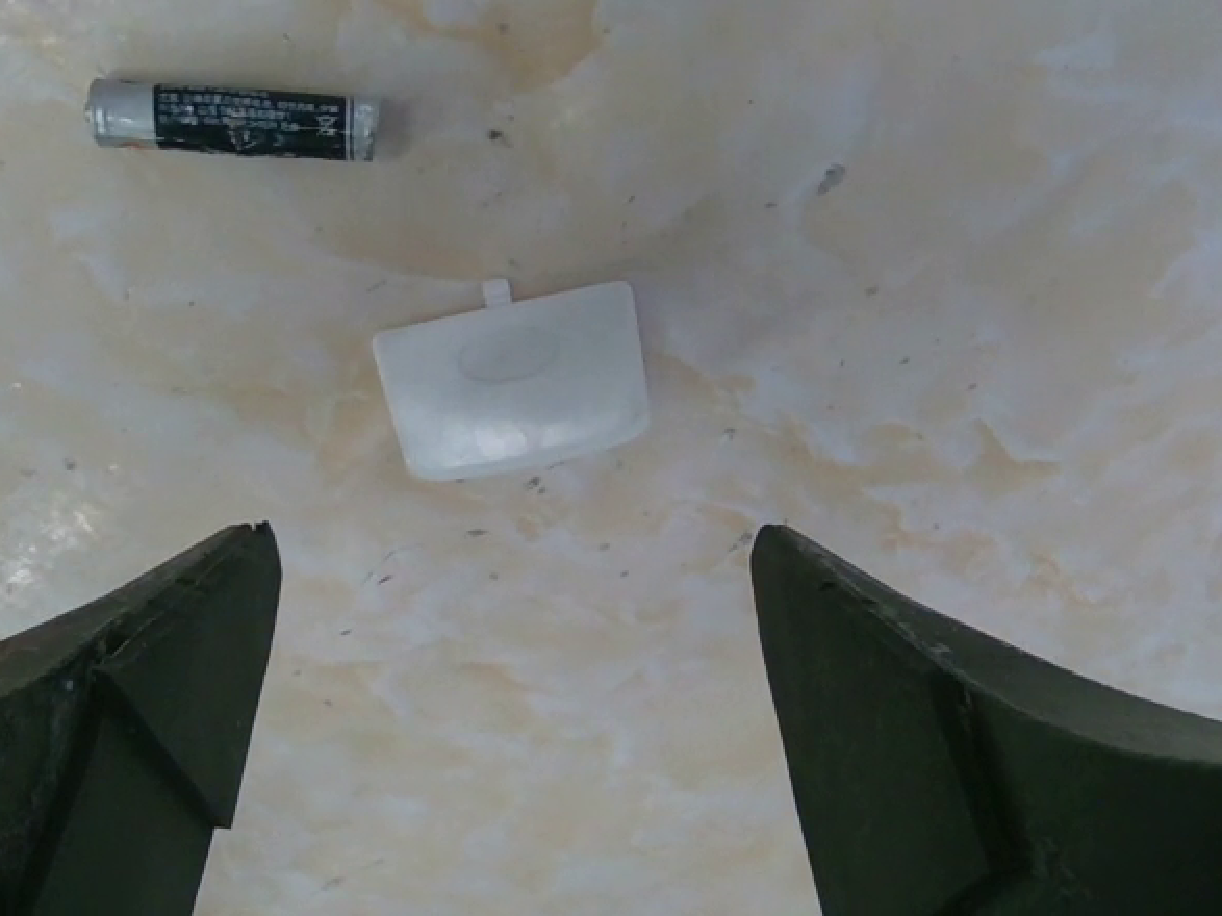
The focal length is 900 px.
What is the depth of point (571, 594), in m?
0.210
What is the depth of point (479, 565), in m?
0.202
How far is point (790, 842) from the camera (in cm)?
27.9
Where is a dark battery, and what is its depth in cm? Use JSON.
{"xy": [153, 115], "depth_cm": 13.4}
